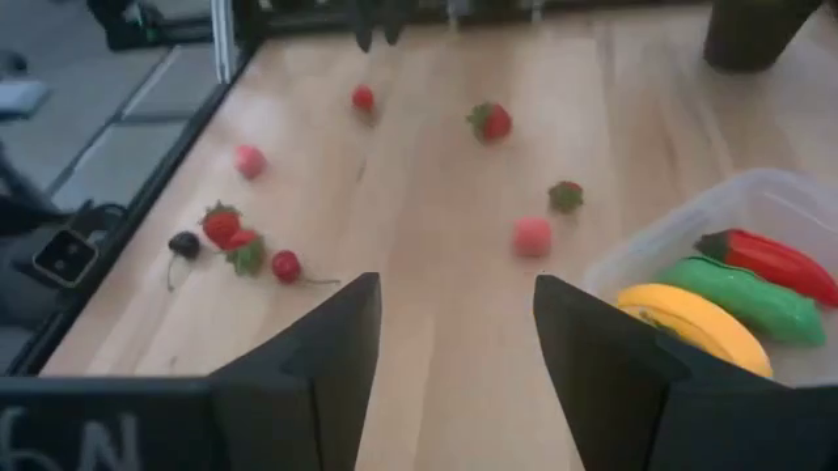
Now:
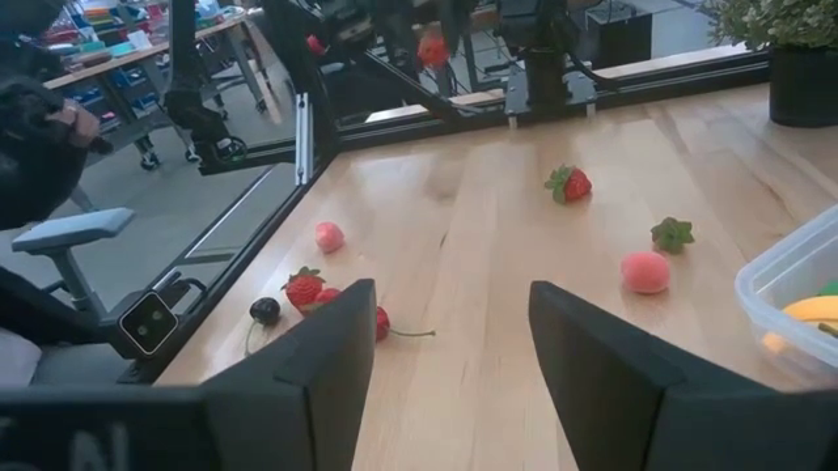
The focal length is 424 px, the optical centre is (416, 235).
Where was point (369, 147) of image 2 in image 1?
[299, 34]
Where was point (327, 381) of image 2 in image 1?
on the gripper
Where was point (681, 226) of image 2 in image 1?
[574, 191]
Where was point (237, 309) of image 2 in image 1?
[158, 235]
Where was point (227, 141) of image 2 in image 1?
[135, 9]
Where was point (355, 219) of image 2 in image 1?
[278, 136]
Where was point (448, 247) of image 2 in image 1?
[365, 183]
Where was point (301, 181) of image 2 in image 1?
[223, 77]
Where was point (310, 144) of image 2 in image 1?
[230, 28]
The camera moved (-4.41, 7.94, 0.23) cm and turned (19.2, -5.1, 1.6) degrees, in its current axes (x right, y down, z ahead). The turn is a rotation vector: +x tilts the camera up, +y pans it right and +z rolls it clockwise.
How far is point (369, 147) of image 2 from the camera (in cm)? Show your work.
Same point in image 1: (299, 34)
Lens distortion: small
Without the rotation = (299, 34) rotated by (-19.2, 5.1, -1.6) degrees = (344, 194)
Parallax in y = 194 - 147 = 47 px
Pixels from centre = 194 - 235 = -41 px
Depth = (focal length · move down - pixels from centre · move ahead) / parallax = (424 · 7.94 - (-41) · 0.23) / 47 = (3366.56 - (-9.43)) / 47 = 3375.99 / 47 = 71.8 cm
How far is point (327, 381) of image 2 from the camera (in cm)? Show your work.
Same point in image 1: it moves with the camera, so can't triangulate
Estimated depth ≈ 6.2 cm
